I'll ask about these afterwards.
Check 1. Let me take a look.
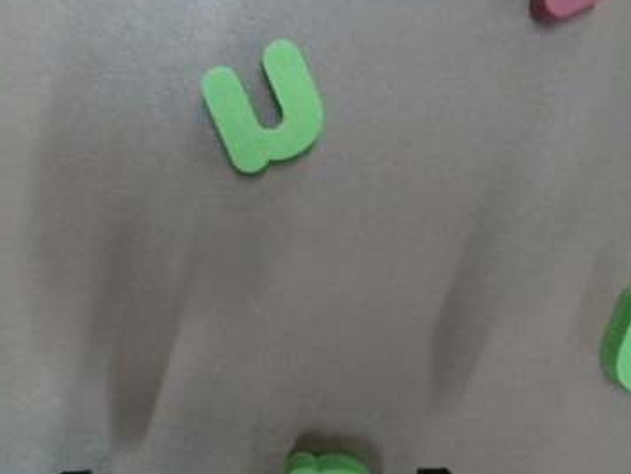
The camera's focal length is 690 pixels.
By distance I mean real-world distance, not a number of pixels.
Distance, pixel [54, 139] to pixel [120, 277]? 3.4 centimeters
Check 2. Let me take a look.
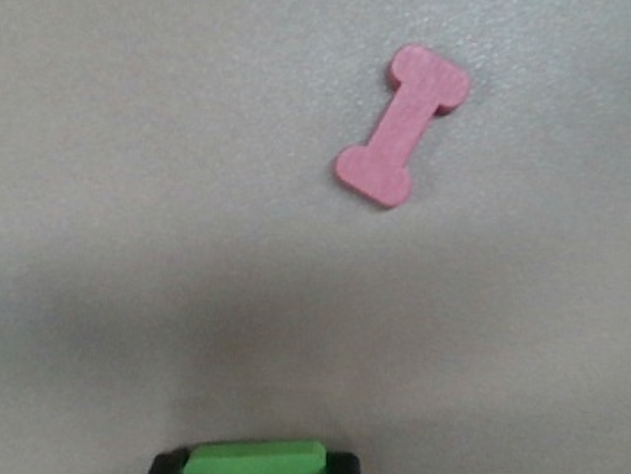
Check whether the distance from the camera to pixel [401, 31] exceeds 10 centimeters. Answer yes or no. yes
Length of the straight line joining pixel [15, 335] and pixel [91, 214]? 3.3 centimeters
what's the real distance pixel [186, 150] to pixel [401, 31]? 5.3 centimeters
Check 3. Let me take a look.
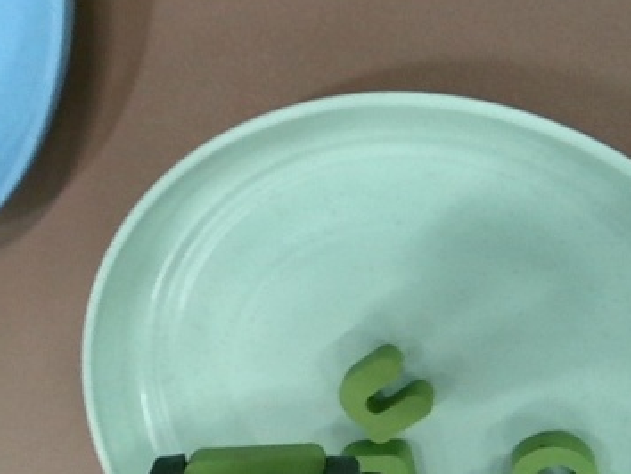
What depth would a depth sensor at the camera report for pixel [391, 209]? 19.3 centimeters
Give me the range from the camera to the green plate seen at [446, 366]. 20.4 centimeters
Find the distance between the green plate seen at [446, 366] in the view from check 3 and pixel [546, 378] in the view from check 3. 2.8 centimeters
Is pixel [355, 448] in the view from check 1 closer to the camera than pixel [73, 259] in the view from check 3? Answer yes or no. yes
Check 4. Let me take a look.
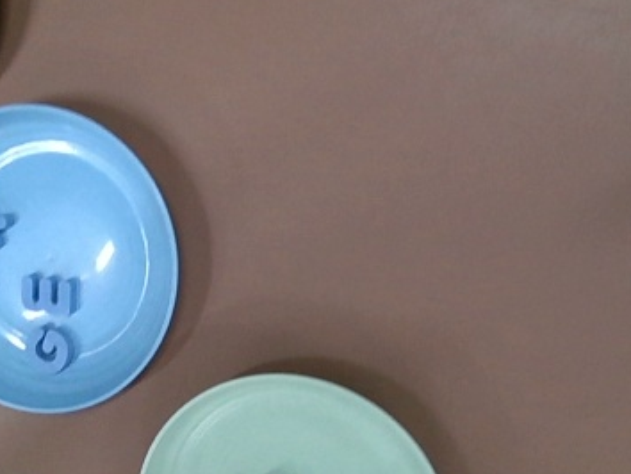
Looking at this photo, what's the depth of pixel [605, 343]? 40.0 centimeters
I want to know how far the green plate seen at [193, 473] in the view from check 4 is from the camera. 44.9 centimeters
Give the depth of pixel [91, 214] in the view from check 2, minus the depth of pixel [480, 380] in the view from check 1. -2.5 centimeters
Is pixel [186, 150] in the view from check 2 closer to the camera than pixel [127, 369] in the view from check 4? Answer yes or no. yes
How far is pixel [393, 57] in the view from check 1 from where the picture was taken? 15.8 centimeters
